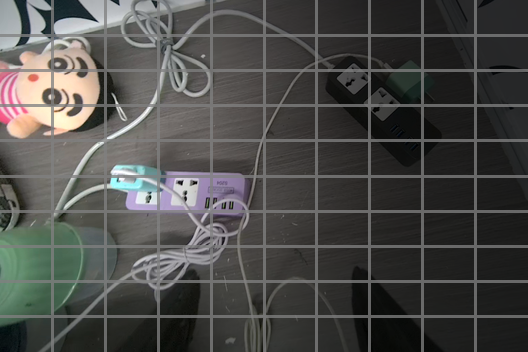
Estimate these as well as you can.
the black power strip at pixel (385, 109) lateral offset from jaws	0.136 meters right
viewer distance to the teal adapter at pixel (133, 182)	0.260 meters
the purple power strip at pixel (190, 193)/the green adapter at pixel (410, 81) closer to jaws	the purple power strip
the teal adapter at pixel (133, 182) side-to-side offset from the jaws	0.167 meters left
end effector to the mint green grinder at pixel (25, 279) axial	0.069 meters
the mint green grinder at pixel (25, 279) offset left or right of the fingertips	0.227 meters left
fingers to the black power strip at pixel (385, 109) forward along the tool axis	0.227 meters
